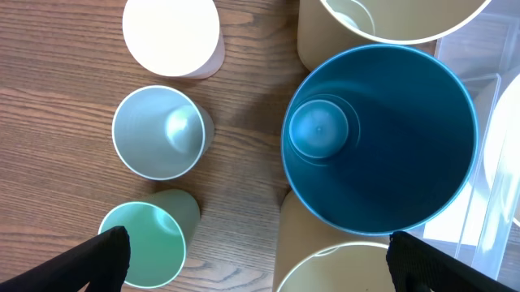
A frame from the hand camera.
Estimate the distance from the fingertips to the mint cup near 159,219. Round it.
0.24 metres
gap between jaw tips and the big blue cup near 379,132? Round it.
0.16 metres
